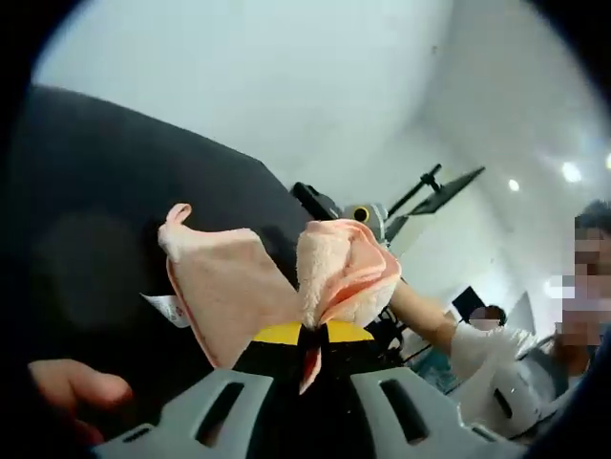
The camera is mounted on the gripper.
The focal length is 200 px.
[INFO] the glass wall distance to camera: no glass wall in view
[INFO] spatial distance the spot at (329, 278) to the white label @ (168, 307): 0.139 meters
